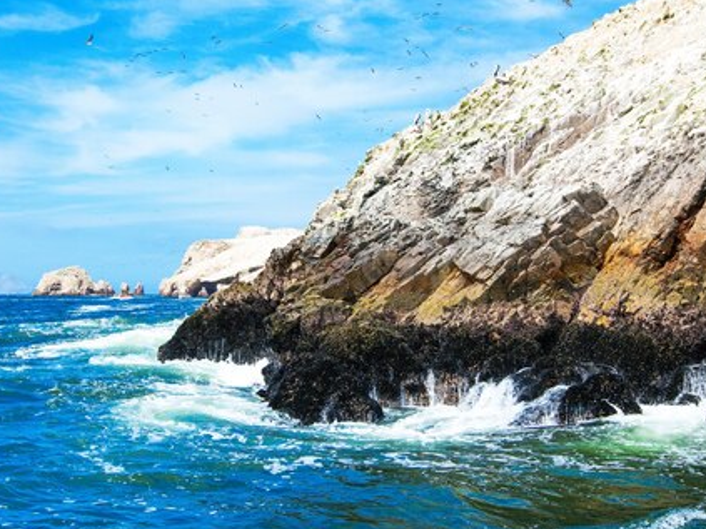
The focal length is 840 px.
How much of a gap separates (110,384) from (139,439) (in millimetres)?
11445

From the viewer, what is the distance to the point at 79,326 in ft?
226

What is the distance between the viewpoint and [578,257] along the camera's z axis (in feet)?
86.4

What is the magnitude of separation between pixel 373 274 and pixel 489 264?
582cm

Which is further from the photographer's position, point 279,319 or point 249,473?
point 279,319

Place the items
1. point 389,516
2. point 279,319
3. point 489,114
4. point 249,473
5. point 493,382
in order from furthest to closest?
1. point 489,114
2. point 279,319
3. point 493,382
4. point 249,473
5. point 389,516

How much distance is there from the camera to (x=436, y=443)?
1897 cm

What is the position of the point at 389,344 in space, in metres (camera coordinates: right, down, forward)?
(1.15, 2.49, 26.34)

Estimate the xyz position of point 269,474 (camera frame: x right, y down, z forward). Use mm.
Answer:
(-1596, 4025, 16297)

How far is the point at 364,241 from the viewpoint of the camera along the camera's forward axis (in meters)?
33.1

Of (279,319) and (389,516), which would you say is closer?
(389,516)

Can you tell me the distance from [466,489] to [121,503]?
232 inches

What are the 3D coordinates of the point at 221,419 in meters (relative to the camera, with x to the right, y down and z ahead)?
(-3.53, 4.16, 22.81)

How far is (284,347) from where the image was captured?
107ft

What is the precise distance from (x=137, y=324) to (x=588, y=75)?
43.5 m

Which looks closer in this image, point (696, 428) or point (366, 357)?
point (696, 428)

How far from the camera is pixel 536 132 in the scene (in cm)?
3423

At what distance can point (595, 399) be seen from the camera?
20.6 meters

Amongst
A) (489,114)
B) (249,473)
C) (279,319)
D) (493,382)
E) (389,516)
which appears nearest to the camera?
(389,516)

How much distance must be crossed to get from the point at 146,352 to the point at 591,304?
84.9ft

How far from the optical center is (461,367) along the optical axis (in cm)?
2541

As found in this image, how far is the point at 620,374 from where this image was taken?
2203 cm

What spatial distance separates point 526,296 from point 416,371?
429cm
